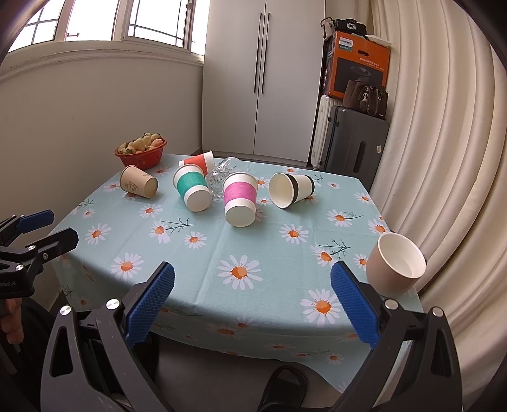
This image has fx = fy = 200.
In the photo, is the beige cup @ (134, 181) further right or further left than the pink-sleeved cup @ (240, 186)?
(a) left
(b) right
a
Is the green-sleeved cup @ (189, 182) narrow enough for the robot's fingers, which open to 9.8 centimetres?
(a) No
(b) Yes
b
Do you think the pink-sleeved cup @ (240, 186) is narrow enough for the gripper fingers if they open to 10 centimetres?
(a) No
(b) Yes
b
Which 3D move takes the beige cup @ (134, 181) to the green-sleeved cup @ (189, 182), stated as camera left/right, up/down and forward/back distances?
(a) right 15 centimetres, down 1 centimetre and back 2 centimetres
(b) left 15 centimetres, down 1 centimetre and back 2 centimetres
a
